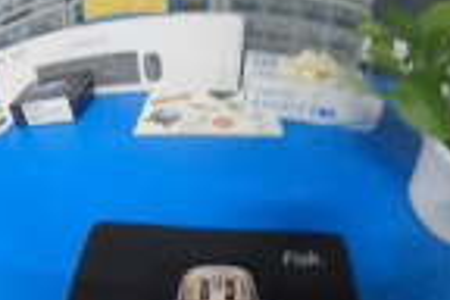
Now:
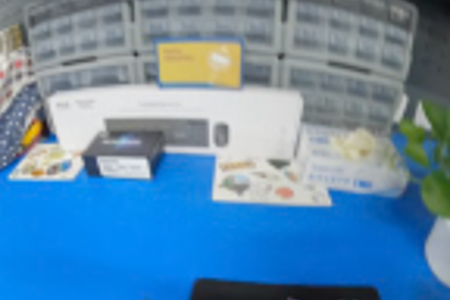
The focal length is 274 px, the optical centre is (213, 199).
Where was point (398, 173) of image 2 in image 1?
[368, 100]
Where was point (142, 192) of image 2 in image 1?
[64, 136]
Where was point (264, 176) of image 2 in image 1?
[200, 107]
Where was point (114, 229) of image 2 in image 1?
[27, 176]
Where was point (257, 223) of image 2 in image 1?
[184, 156]
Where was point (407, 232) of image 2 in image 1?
[384, 171]
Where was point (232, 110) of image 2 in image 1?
[162, 38]
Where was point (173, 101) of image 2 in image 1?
[99, 36]
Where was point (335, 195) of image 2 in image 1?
[288, 125]
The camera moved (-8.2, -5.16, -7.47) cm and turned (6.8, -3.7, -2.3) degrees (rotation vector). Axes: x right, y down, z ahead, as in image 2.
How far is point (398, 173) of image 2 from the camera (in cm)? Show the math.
Match in image 1: (368, 100)
Lens distortion: too large to triangulate
Depth ≈ 42.8 cm
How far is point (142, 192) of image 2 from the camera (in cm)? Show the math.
Match in image 1: (64, 136)
Lens distortion: too large to triangulate
Depth ≈ 48.1 cm
